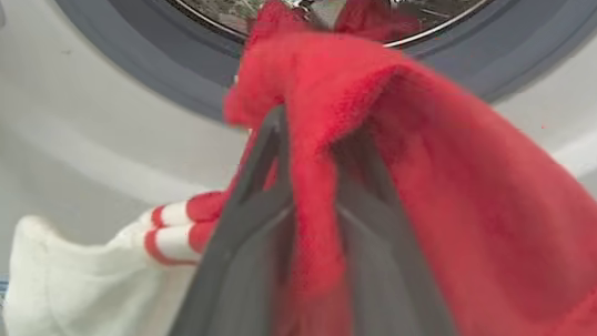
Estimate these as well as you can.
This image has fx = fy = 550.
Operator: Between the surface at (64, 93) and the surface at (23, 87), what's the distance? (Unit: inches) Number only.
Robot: 1.0
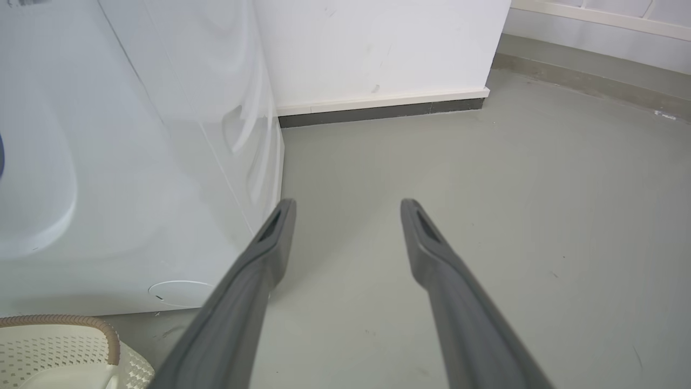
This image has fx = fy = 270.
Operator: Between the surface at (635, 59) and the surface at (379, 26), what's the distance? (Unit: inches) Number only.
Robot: 46.3
